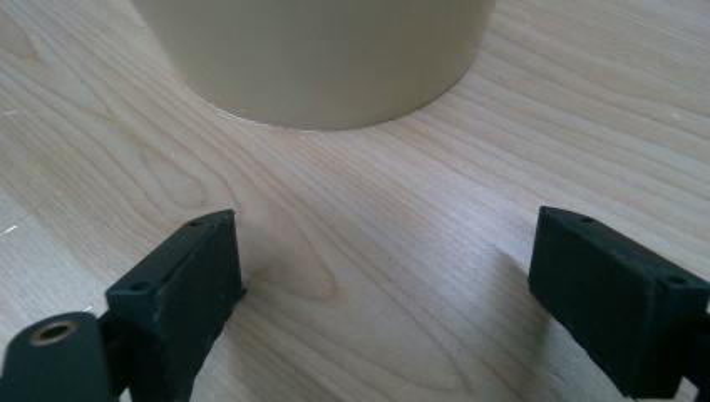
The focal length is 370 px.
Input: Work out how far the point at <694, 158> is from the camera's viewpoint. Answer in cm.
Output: 12.1cm
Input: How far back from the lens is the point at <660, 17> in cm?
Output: 15.7cm
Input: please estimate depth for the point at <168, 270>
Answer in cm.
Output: 6.0cm
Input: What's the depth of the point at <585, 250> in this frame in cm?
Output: 7.0cm
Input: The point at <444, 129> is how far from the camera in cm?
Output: 12.7cm
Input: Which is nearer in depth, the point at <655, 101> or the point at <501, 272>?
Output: the point at <501, 272>
